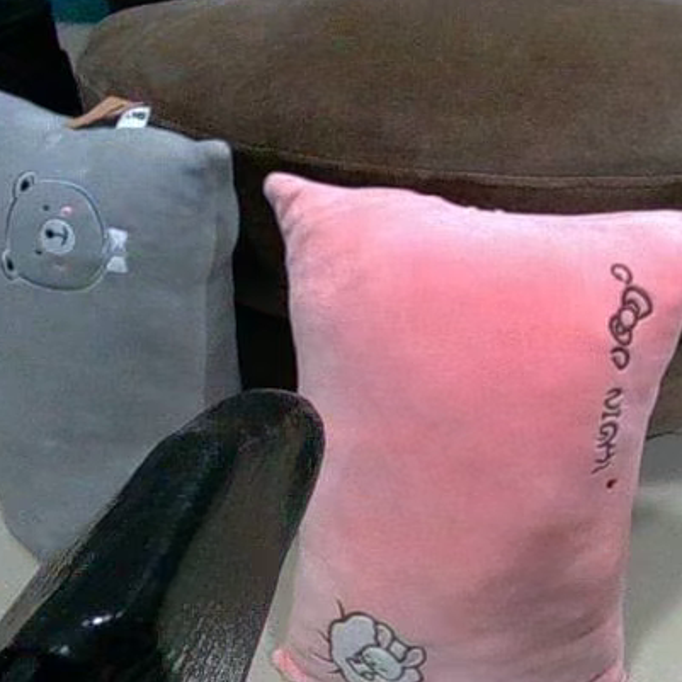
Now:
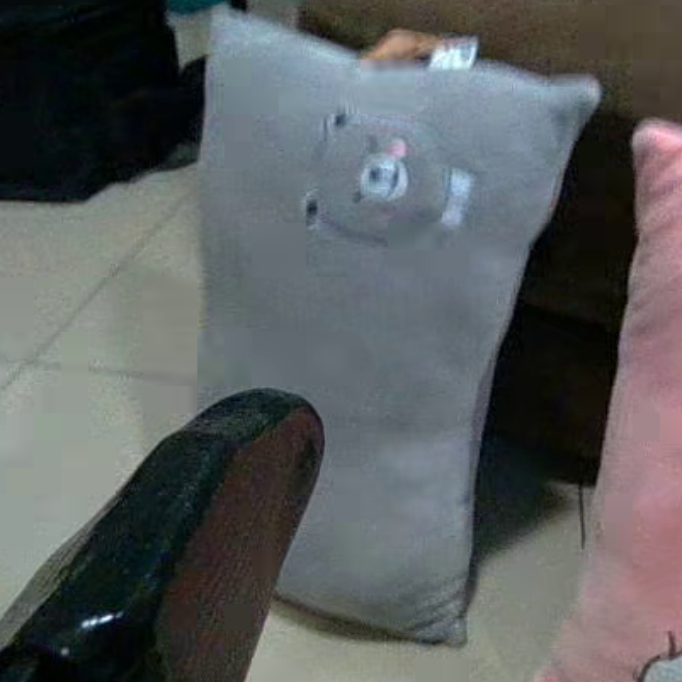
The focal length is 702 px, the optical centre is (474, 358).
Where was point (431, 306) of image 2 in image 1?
[122, 337]
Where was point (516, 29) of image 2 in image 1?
[196, 88]
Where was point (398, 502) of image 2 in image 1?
hidden
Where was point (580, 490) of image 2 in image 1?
hidden
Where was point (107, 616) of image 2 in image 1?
on the gripper
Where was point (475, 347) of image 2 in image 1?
[183, 366]
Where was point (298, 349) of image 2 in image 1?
[23, 378]
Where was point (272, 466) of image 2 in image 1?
on the gripper
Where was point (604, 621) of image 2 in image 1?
[297, 591]
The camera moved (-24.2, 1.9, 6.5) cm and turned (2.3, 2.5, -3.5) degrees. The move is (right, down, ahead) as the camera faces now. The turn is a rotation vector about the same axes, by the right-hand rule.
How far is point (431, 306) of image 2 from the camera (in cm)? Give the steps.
Match in image 1: (122, 337)
Lens distortion: small
With the camera's turn undone = (122, 337) rotated by (-2.3, -2.5, 3.5) degrees = (84, 342)
Shift in x = 84 - 431 = -347 px
Pixels from centre = 84 - 474 = -390 px
Depth = (focal length × move right - pixels from centre × move ahead) / shift = (702 × (-24.2) - (-390) × 6.5) / (-347) = (-16988.4 - (-2535)) / (-347) = -14453.4 / (-347) = 41.7 cm
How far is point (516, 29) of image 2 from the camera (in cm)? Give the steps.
Match in image 1: (196, 88)
Lens distortion: small
With the camera's turn undone = (196, 88) rotated by (-2.3, -2.5, 3.5) degrees = (181, 98)
Shift in x = 181 - 516 = -335 px
Pixels from centre = 181 - 474 = -293 px
Depth = (focal length × move right - pixels from centre × move ahead) / shift = (702 × (-24.2) - (-293) × 6.5) / (-335) = (-16988.4 - (-1904.5)) / (-335) = -15083.9 / (-335) = 45.0 cm
